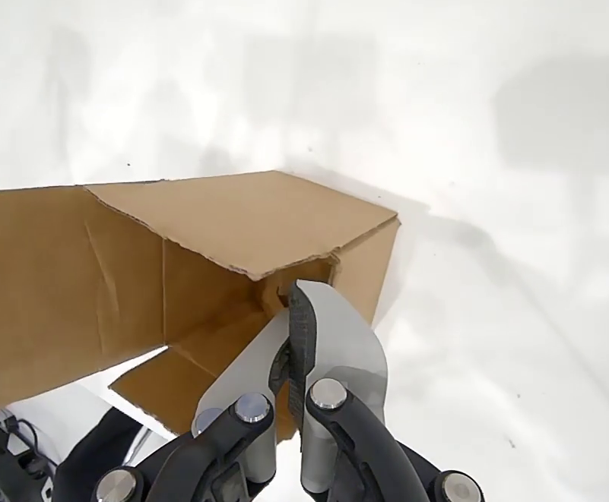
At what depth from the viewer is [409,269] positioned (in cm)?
19.4

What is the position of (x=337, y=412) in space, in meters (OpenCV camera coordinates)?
(0.007, 0.037, 0.079)

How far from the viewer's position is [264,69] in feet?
0.683

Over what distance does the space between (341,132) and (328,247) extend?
0.090 metres

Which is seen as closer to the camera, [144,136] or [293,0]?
[293,0]

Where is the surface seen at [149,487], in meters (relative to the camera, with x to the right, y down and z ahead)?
(-0.032, 0.048, 0.068)

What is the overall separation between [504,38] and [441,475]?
168 mm

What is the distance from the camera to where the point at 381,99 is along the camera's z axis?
0.603 ft

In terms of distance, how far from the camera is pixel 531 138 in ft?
0.519

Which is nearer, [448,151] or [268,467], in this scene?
[268,467]

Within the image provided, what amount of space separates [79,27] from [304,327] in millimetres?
275

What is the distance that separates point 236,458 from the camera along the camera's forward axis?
71 mm

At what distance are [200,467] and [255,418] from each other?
0.015 meters

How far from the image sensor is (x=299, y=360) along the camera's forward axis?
105 millimetres

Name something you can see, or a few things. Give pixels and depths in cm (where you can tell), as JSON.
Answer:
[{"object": "white counter", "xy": [562, 99], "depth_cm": 15.1}, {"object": "brown carton", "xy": [30, 282]}]

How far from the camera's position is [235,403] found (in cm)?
8.2

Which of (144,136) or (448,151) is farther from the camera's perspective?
(144,136)

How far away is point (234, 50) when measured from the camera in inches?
8.40
